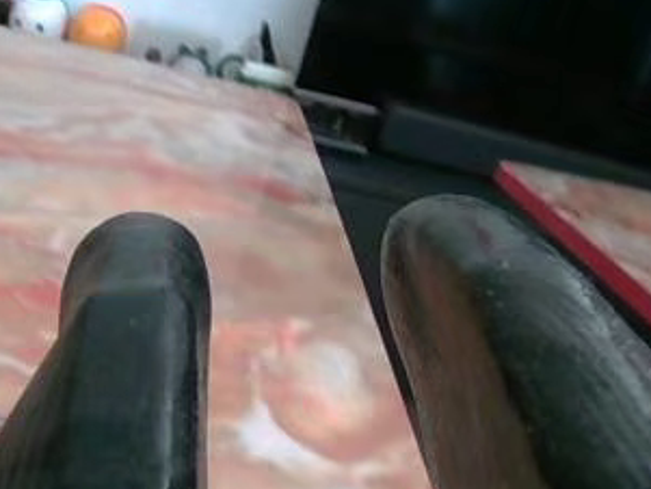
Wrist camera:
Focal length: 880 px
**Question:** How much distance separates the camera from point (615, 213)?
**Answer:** ~87.5cm.

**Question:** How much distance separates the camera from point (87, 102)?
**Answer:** ~71.0cm.

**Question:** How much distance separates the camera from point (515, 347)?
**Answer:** ~7.1cm.

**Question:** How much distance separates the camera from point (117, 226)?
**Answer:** ~10.0cm.

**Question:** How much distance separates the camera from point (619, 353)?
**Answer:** ~7.1cm.

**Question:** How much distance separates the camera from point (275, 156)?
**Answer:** ~71.9cm.

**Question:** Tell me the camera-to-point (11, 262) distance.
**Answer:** ~39.8cm.

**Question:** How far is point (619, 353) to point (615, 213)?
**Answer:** ~84.3cm.

